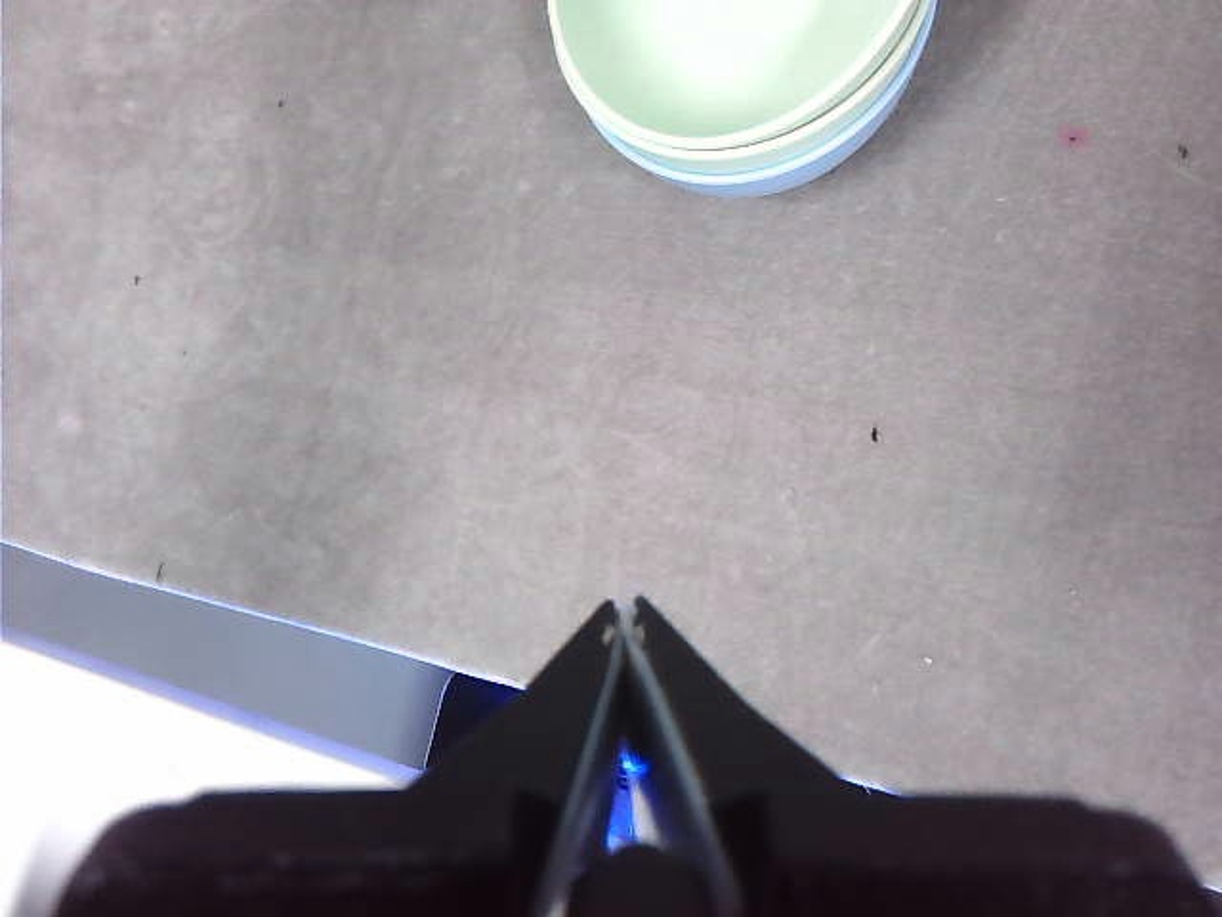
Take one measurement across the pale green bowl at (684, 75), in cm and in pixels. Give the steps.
Real span ≈ 10.6 cm
Opposite edges: (564, 74), (871, 74)
Span in pixels = 871 - 564 = 307 px
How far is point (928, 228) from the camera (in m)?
0.34
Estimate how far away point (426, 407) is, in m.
0.40
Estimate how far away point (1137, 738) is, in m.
0.29
